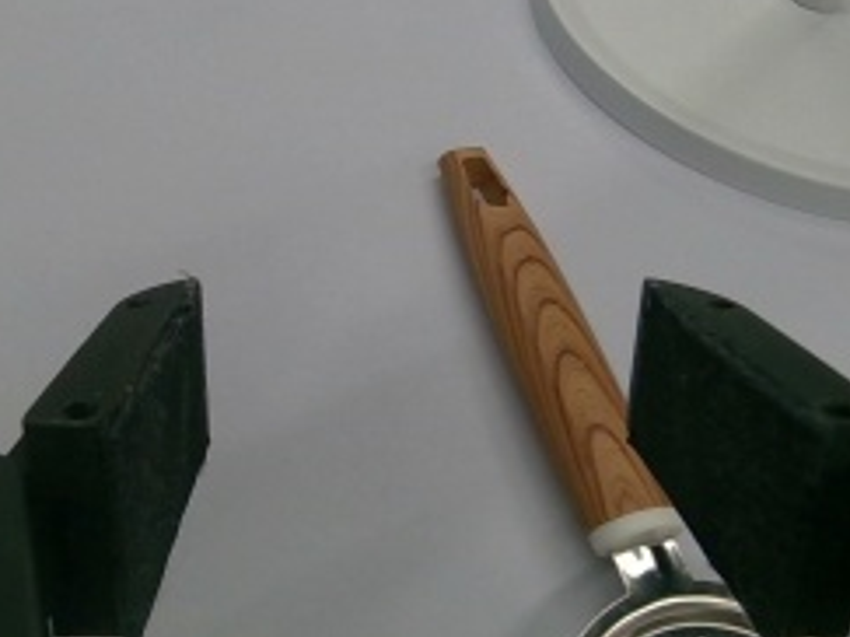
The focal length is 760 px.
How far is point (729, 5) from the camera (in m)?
0.289
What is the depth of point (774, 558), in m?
0.074
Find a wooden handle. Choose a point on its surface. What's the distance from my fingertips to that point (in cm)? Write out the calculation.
Where the fingertips would meet: at (404, 341), depth ≈ 11.4 cm
Wooden handle: at (543, 330), depth ≈ 17.9 cm
Ahead = object depth - fingertip depth = 17.9 - 11.4 = 6.5 cm
Right of the fingertips ≈ 3.9 cm
Down from the fingertips ≈ 0.2 cm
Straight-line distance = √(ahead² + right² + down²) = √(6.5² + 3.9² + 0.2²) = 7.6 cm
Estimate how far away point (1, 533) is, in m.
0.060
